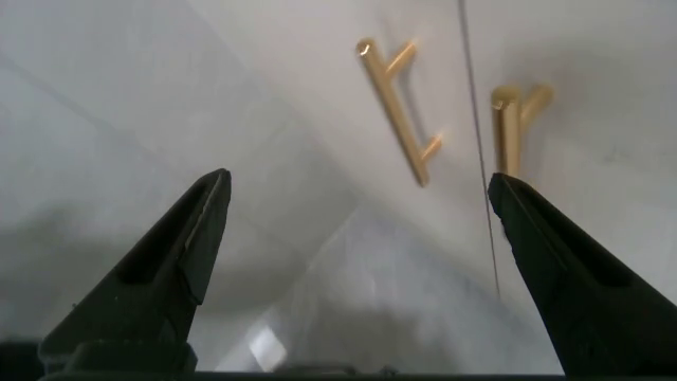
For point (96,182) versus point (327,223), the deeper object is point (327,223).
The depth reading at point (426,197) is 19.0 in.
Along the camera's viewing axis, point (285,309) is 39.7 in out.
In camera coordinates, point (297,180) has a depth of 31.1 in.
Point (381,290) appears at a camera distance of 34.5 in.
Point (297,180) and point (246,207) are 5.1 in apart.
